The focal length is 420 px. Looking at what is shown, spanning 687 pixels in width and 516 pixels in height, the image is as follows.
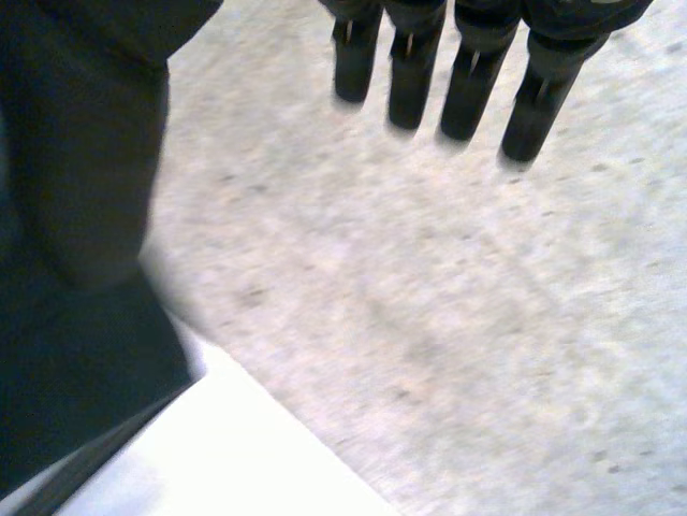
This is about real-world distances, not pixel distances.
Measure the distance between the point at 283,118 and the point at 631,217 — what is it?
15.62 inches

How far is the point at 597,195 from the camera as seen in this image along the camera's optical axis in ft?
1.50

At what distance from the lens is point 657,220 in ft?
1.48

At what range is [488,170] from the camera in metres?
0.47

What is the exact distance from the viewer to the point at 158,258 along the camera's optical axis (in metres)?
0.49

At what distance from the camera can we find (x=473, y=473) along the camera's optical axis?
1.539 feet

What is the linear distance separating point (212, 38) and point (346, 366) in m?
0.40

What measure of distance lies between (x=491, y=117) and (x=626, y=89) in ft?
0.48

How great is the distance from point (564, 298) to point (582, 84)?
234mm

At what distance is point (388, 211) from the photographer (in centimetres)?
47.3

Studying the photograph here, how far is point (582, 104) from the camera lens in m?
0.46

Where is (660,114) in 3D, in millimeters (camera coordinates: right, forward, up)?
(345, 450, 150)

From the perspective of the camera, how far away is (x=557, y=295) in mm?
460

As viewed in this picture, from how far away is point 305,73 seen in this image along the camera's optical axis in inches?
18.77

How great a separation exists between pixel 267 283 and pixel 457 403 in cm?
25.1

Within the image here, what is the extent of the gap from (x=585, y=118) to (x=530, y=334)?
0.797 feet

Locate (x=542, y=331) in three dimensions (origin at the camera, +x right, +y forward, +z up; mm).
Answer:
(222, 462, -85)

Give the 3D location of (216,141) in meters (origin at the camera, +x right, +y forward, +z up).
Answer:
(-0.141, 0.483, 0.129)
